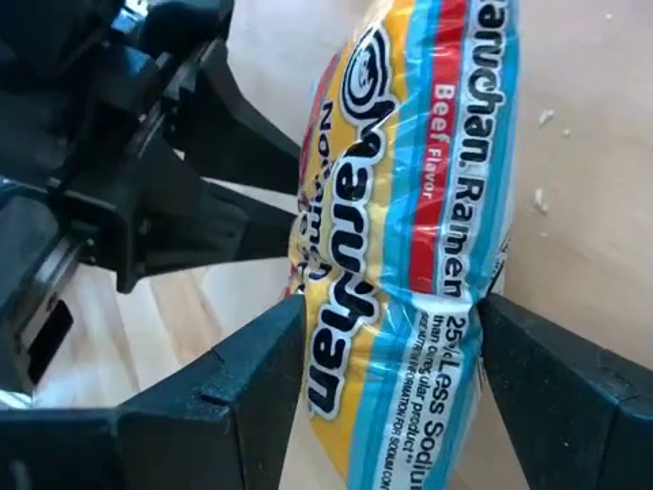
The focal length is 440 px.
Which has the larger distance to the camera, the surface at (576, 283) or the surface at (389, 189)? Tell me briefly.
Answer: The surface at (576, 283) sits farther back.
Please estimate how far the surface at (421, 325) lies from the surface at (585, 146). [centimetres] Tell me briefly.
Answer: ~8.2 cm
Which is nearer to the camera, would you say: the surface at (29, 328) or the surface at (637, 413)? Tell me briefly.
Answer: That would be the surface at (637, 413).
